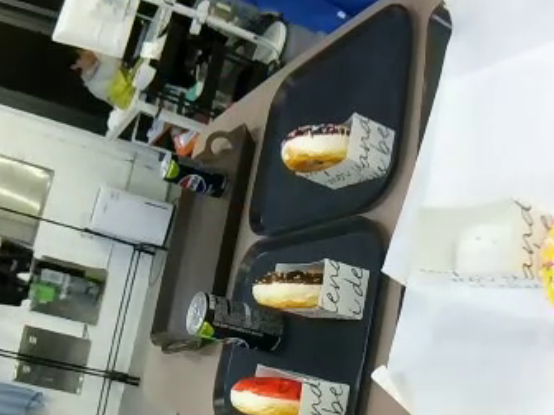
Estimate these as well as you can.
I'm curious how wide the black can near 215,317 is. 2.0 in
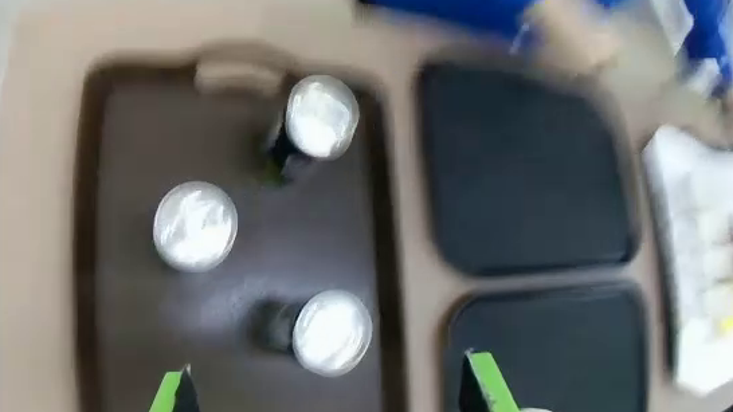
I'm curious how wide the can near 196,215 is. 2.1 in
